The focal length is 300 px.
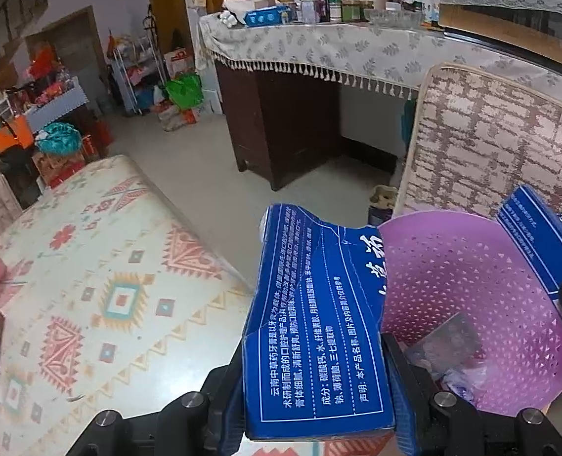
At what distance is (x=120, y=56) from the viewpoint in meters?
2.874

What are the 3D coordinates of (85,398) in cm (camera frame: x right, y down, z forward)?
(-17.7, 13.8, 19.2)

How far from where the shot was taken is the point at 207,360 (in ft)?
0.688

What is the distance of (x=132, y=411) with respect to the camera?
0.183 meters

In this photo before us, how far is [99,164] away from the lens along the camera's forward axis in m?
0.541

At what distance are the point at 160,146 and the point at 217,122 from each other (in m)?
0.551

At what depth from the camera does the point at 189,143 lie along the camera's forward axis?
2376 mm

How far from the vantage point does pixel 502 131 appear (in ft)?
1.093

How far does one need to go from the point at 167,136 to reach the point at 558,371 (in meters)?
2.942

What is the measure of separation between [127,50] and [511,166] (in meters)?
3.972

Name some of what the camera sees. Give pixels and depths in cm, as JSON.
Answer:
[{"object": "cream desk cloth", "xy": [89, 289], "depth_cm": 28.5}, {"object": "round lilac plastic basket", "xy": [485, 280], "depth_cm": 27.2}, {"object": "crumpled dark-blue cardboard toothpaste box", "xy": [322, 324], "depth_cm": 9.8}]

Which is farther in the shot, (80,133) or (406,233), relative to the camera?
(80,133)

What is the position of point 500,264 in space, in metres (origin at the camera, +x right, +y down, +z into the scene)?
(0.227, 0.033, 0.254)

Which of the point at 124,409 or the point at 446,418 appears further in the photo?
the point at 124,409

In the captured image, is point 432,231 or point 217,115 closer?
point 432,231

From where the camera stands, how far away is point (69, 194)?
1.558 ft

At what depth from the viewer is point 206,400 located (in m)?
0.072

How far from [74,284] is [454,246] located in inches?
16.92
